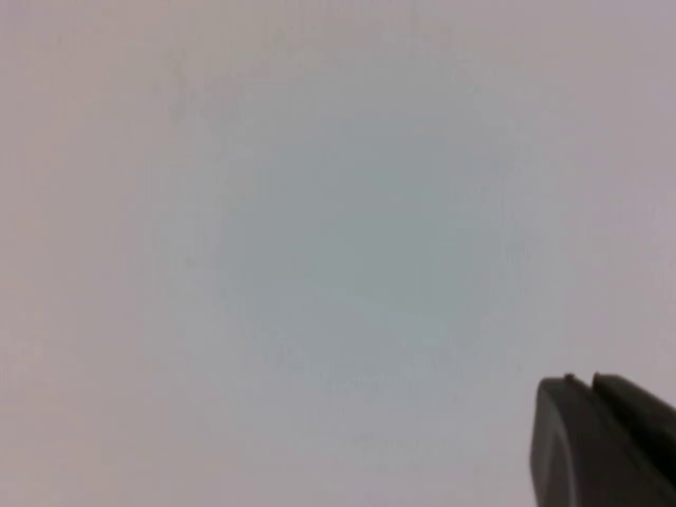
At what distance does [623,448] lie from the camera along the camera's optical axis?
0.086 m

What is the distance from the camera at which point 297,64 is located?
31.2 cm

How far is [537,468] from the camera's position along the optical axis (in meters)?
0.115

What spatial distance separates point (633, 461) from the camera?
83 millimetres

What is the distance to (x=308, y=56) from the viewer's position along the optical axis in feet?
1.022

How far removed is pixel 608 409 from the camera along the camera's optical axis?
98 millimetres

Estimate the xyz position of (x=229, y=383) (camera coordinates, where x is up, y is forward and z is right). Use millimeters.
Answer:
(-65, 338, -58)

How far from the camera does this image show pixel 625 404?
10.0cm

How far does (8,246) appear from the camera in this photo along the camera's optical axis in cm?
33.4

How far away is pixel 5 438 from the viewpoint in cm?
35.1
